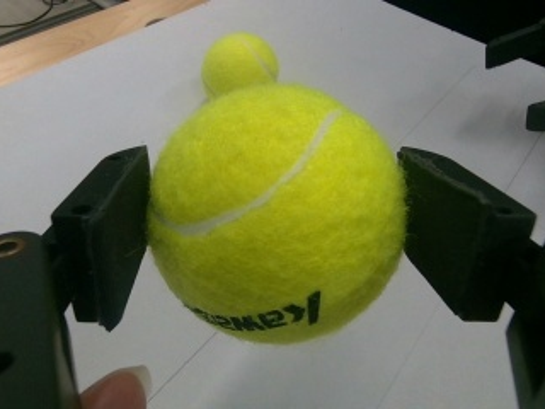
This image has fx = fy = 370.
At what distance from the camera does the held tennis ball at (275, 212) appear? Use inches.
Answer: 3.2 inches.
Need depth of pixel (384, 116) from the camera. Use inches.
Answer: 14.2 inches.
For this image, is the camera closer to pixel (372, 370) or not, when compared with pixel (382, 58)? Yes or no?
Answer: Yes.
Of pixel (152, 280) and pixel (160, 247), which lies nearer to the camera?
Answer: Pixel (160, 247).
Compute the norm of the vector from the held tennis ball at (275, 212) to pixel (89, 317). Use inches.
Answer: 1.9 inches.
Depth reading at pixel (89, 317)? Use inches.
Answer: 3.2 inches.
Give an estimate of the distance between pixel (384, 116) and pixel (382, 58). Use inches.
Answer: 4.1 inches.
